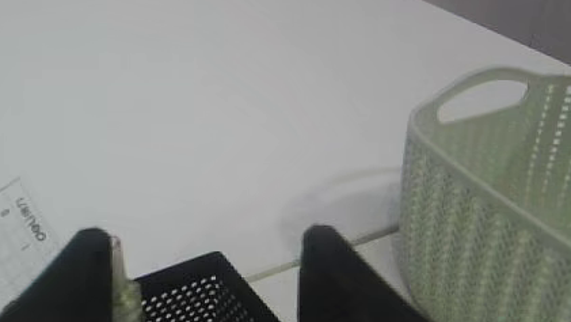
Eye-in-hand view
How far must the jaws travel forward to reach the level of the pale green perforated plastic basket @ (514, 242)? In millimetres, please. about 116 mm
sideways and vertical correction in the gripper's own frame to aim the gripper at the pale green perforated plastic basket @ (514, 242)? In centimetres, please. right 11.7 cm; down 6.8 cm
